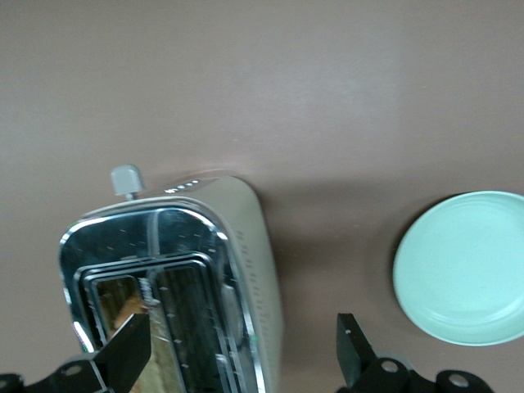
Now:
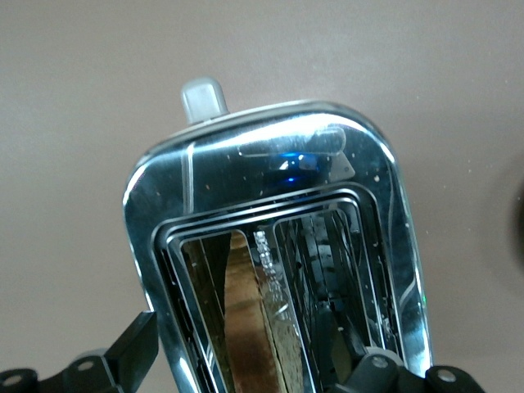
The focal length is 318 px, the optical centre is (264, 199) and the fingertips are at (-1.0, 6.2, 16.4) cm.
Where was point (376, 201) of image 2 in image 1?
[214, 264]
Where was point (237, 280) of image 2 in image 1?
[131, 308]
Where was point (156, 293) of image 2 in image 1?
[77, 314]
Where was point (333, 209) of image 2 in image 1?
[189, 266]
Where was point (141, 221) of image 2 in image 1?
[69, 266]
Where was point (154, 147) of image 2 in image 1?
[79, 220]
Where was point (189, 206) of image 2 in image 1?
[98, 259]
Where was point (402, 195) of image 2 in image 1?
[232, 261]
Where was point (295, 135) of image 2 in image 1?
[161, 220]
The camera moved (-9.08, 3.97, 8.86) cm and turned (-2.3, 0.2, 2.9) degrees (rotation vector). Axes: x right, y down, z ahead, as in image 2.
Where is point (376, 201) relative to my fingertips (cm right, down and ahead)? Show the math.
Same point in image 1: (214, 264)
Lens distortion: small
Corrected for the turn = (214, 264) rotated by (2.3, -0.2, -2.9) degrees = (216, 253)
Shift in x = 216 - 376 = -160 px
Pixels from centre = 216 - 264 = -48 px
Depth = (focal length × move right - pixels from centre × move ahead) / shift = (318 × (-9.08) - (-48) × 8.86) / (-160) = (-2887.44 - (-425.28)) / (-160) = -2462.16 / (-160) = 15.4 cm
Right of the camera = (x - centre x) × depth / focal length = (376 - 264) × 15.4 / 318 = 5.4 cm
Down from the camera = (y - centre y) × depth / focal length = (201 - 199) × 15.4 / 318 = 0.1 cm
Offset = (right, down, depth) - fingertips = (5.4, 0.1, 15.4) - (-1.0, 6.2, 16.4) = (6.4, -6.1, -1.0) cm
Would the fingertips close on that exact spot? no
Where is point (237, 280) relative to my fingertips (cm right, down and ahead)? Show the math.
Same point in image 1: (131, 308)
Lens distortion: small
Corrected for the turn = (131, 308) rotated by (2.3, -0.2, -2.9) degrees = (137, 301)
Shift in x = 137 - 237 = -100 px
Pixels from centre = 137 - 264 = -127 px
Depth = (focal length × move right - pixels from centre × move ahead) / shift = (318 × (-9.08) - (-127) × 8.86) / (-100) = (-2887.44 - (-1125.22)) / (-100) = -1762.22 / (-100) = 17.6 cm
Right of the camera = (x - centre x) × depth / focal length = (237 - 264) × 17.6 / 318 = -1.5 cm
Down from the camera = (y - centre y) × depth / focal length = (280 - 199) × 17.6 / 318 = 4.5 cm
Offset = (right, down, depth) - fingertips = (-1.5, 4.5, 17.6) - (-1.0, 6.2, 16.4) = (-0.5, -1.7, 1.2) cm
Would the fingertips close on that exact spot? maybe
